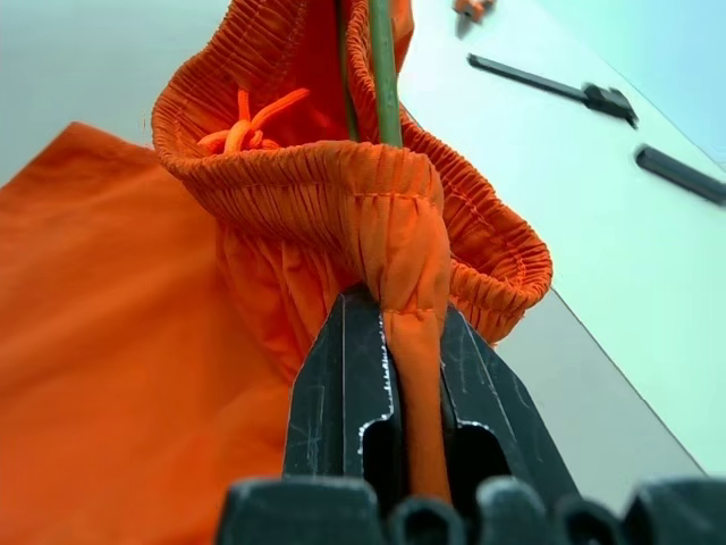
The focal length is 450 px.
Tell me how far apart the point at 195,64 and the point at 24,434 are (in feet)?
0.516

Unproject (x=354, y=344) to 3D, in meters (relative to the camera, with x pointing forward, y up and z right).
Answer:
(0.067, -0.011, 0.000)

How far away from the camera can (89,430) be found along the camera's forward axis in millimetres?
183

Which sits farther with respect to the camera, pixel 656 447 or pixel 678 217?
pixel 678 217

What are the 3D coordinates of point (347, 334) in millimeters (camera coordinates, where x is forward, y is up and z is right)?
(69, -10, -1)

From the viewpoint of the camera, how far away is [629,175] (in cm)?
48.0

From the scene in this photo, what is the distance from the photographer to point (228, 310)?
0.737ft

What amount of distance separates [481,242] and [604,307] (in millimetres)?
262

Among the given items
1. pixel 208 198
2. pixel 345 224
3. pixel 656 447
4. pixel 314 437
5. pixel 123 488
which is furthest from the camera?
pixel 656 447

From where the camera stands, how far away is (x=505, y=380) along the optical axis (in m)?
0.066

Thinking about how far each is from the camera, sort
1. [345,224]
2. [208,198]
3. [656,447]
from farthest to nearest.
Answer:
[656,447] → [208,198] → [345,224]

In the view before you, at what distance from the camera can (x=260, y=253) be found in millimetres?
142

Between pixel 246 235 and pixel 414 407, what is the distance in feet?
0.303

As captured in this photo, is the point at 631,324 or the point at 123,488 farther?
the point at 631,324

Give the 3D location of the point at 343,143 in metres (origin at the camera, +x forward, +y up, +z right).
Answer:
(0.080, 0.023, -0.003)

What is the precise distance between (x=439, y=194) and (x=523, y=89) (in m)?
0.509

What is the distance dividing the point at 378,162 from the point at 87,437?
177mm

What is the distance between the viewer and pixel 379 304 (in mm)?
75

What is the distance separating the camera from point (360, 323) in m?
0.071

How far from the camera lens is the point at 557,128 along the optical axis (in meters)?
0.486

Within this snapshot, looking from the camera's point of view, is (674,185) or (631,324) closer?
(631,324)

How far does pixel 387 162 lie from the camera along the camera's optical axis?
7.7 cm

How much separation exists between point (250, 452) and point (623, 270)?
34.0cm
